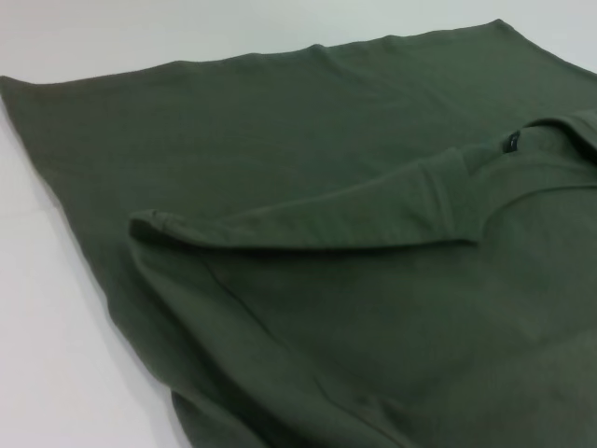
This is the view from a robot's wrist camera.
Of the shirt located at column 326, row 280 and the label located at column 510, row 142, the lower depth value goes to the shirt.
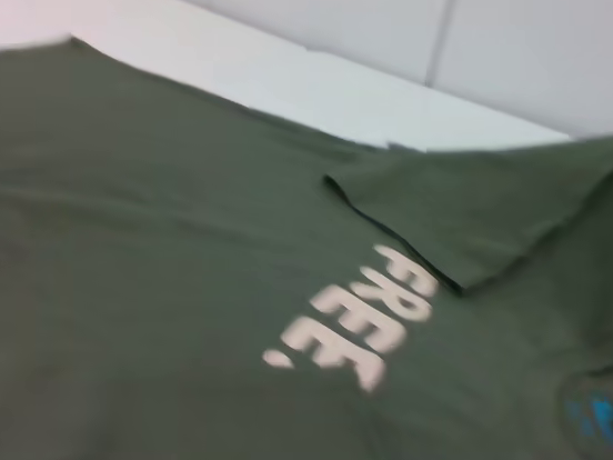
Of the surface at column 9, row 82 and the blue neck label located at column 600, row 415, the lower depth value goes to the blue neck label located at column 600, row 415.
